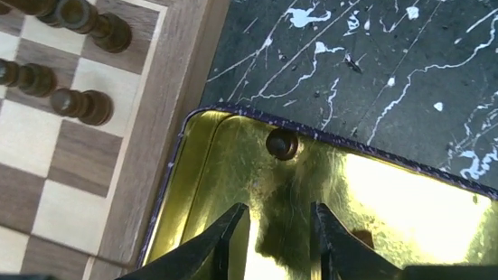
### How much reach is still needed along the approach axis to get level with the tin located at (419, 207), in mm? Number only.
25

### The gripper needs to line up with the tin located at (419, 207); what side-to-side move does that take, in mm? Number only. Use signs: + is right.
+69

